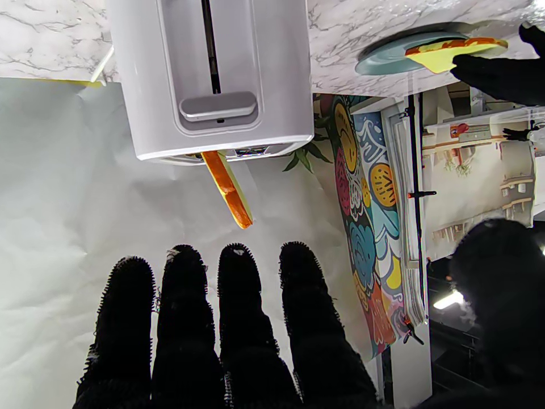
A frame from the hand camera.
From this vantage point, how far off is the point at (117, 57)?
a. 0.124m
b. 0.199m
b
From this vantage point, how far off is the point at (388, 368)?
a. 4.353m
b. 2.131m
b
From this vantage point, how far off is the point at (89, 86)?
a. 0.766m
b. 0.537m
a
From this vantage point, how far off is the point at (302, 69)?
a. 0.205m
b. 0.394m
a
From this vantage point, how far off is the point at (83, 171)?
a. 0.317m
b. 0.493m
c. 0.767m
c
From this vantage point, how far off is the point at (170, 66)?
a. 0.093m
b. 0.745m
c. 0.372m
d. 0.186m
d
